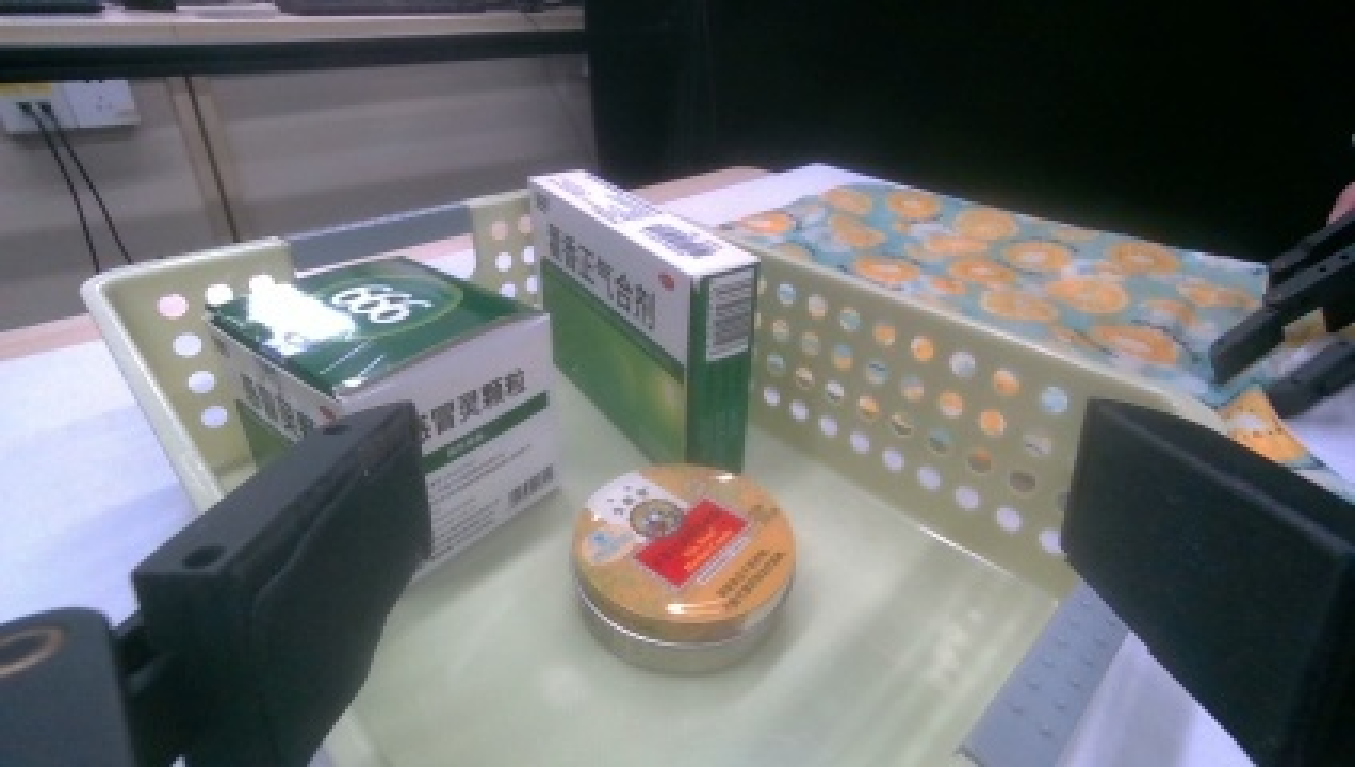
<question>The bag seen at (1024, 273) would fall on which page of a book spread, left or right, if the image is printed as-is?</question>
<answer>right</answer>
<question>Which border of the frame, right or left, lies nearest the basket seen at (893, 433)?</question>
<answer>right</answer>
